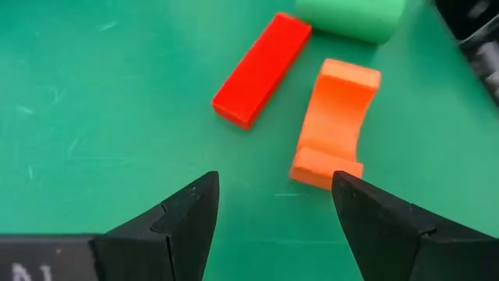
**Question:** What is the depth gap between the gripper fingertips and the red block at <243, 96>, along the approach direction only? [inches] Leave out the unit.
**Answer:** 1.8

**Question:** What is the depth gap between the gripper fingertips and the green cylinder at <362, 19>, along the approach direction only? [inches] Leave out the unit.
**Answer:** 2.6

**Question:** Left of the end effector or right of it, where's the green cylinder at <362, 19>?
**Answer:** right

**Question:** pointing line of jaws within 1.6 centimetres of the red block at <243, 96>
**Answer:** no

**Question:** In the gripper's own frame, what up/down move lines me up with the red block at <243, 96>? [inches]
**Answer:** 1.2 up

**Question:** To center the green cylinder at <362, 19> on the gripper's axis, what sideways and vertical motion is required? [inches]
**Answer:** 2.1 to the right, 2.9 up

